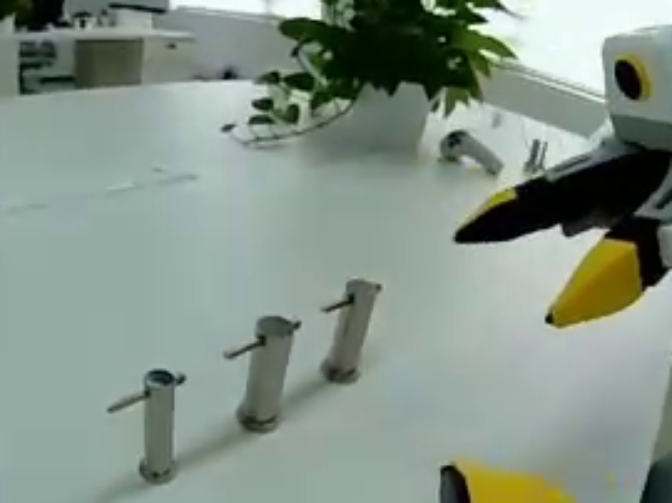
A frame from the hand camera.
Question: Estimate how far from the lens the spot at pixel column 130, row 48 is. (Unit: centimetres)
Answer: 306.2 cm.

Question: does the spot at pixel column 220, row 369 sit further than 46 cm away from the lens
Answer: Nope.

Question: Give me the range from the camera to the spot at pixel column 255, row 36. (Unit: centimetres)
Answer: 336.1 cm.

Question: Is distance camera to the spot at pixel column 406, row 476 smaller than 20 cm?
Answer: Nope.

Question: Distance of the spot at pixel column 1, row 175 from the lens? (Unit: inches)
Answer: 20.7 in.

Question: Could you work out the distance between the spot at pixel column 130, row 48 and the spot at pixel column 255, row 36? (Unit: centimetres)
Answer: 85.1 cm.

